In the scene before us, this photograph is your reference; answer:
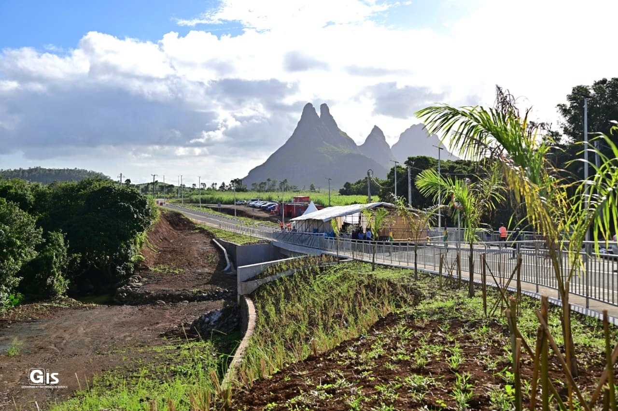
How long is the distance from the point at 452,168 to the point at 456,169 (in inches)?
99.6

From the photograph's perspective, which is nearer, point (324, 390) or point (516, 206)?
point (516, 206)

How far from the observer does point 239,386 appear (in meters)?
6.86

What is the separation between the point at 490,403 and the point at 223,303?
21.2 m

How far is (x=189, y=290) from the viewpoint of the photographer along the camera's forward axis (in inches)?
1101

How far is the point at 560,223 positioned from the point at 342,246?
2134cm

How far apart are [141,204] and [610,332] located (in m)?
30.5

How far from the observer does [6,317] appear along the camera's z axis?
2064cm

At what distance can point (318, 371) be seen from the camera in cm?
680

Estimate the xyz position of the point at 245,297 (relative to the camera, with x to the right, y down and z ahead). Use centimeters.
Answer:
(-274, 396, 2183)

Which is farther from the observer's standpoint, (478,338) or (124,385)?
(124,385)

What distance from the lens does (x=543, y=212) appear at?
4879 mm

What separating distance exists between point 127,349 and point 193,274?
1808cm

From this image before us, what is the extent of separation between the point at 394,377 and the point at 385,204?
26.5 meters

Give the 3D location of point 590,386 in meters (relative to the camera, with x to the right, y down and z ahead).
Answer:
(2.84, 1.83, 5.10)

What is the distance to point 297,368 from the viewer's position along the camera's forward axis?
23.6 feet

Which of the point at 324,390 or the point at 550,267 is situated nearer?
the point at 324,390

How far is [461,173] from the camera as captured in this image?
5197 cm

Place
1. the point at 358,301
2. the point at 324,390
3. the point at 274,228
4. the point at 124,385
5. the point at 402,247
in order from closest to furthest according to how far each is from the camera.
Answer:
the point at 324,390, the point at 124,385, the point at 358,301, the point at 402,247, the point at 274,228

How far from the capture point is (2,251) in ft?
66.2

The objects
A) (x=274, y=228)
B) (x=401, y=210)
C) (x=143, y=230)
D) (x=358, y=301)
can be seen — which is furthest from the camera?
(x=274, y=228)

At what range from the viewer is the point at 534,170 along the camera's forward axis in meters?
5.18

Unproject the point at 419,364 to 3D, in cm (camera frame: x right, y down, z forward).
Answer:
(142, 203, 646)
